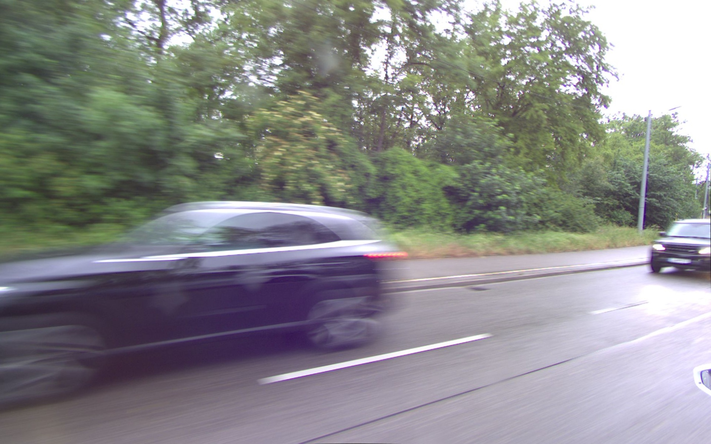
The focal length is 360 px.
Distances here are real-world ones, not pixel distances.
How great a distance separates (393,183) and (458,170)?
9.95 feet

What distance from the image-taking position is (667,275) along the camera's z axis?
1171cm

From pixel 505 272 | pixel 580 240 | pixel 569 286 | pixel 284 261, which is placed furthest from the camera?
pixel 580 240

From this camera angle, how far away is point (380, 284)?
4.53 m

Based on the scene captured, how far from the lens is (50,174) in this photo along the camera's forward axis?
9772mm

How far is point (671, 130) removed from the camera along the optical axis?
47.4 metres

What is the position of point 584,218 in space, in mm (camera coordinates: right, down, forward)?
(13524, -376, 21834)

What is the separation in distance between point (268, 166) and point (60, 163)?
20.8ft

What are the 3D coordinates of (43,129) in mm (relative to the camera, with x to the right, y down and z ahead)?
(-9015, -2615, 10430)

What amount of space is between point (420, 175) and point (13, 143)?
14087 mm

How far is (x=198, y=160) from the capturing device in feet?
41.0

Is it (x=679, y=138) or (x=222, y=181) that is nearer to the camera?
(x=222, y=181)

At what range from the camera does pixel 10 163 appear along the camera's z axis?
327 inches

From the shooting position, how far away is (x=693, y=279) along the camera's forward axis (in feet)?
35.5

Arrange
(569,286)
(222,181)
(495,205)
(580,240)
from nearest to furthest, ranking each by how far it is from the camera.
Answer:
(569,286)
(222,181)
(495,205)
(580,240)

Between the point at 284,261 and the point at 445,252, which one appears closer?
the point at 284,261

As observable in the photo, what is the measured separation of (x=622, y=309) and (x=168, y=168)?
1189 cm

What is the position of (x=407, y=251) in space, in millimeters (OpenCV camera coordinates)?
(682, 348, 4988)

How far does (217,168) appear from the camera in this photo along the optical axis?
12914 mm

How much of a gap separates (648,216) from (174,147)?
37.5 meters

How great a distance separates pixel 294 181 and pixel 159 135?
4612 mm

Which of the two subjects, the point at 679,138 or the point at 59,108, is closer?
the point at 59,108

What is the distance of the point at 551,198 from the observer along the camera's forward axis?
838 inches
